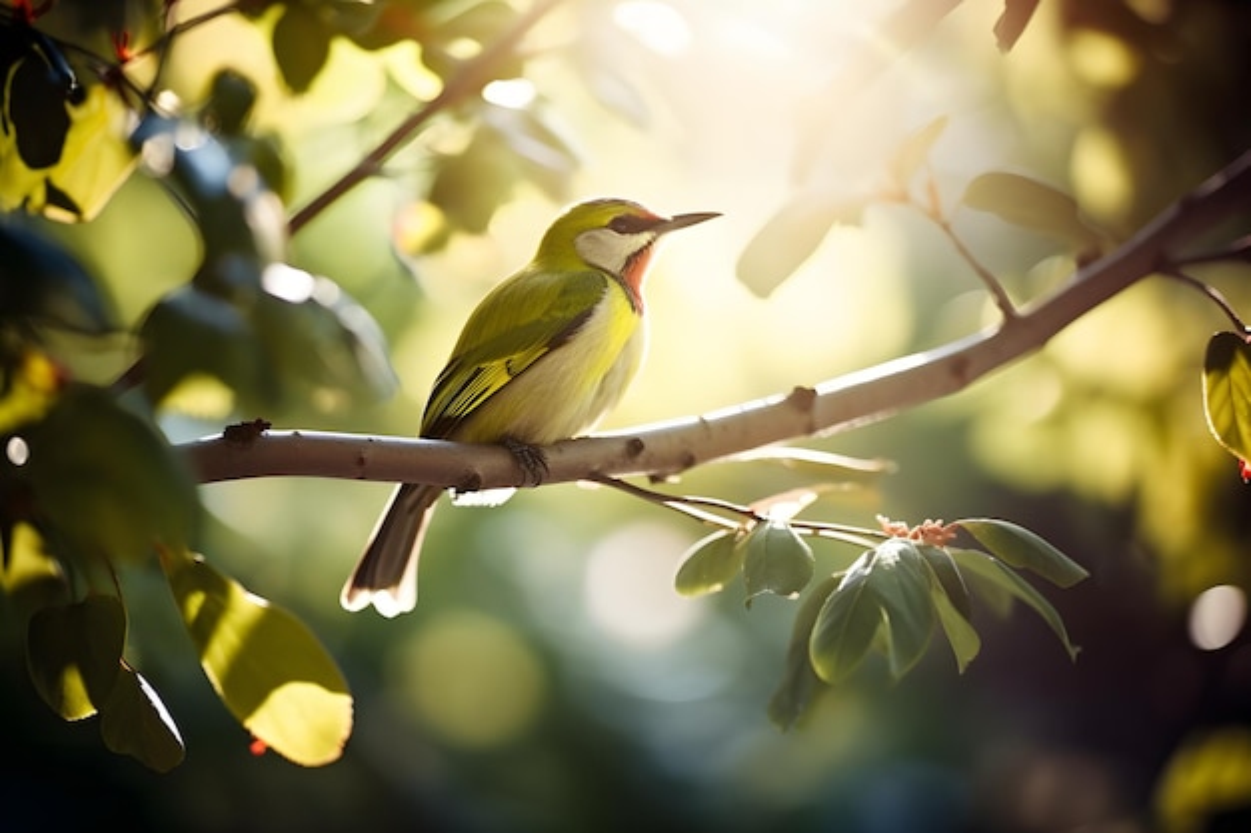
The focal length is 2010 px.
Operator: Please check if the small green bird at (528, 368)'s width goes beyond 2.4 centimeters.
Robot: Yes.
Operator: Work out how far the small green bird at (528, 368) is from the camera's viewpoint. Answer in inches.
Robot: 22.5 inches from the camera.
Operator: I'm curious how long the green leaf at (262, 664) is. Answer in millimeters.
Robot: Probably 56 millimeters.
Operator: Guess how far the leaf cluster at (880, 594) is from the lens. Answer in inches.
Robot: The camera is 16.0 inches from the leaf cluster at (880, 594).
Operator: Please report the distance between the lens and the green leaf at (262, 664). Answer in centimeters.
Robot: 42.1 centimeters from the camera.
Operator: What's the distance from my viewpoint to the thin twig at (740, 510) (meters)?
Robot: That's 0.459 meters.
